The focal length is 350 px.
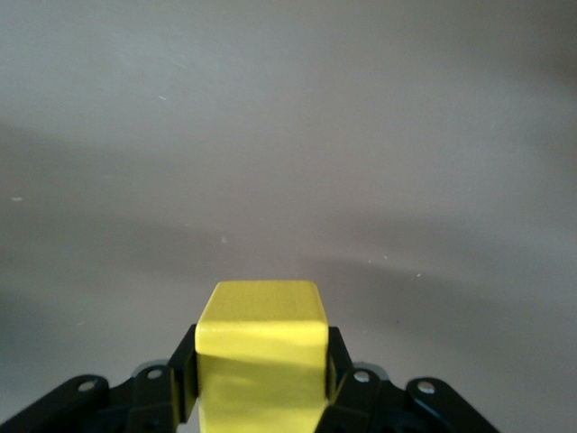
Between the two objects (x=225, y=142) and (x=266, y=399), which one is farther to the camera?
(x=225, y=142)

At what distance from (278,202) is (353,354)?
0.572ft

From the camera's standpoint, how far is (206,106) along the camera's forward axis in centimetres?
31.5

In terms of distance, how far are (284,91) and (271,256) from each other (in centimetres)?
15.3

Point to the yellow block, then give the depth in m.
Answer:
(262, 353), 0.137 m

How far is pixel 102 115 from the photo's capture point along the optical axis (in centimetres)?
32.6

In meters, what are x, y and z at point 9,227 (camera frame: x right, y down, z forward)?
(-0.296, 0.010, 0.363)

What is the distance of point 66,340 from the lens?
38.9 cm

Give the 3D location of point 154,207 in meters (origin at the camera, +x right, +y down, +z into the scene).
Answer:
(-0.134, -0.011, 0.342)

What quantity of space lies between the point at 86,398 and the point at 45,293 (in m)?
0.346

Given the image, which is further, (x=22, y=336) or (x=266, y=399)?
(x=22, y=336)

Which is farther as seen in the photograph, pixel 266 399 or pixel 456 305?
pixel 456 305

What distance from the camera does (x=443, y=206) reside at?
0.314m

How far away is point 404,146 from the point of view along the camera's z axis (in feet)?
1.003

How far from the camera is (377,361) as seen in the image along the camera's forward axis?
356mm

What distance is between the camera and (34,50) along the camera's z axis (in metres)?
0.319

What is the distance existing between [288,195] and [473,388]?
272 mm

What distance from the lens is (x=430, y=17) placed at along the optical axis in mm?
281
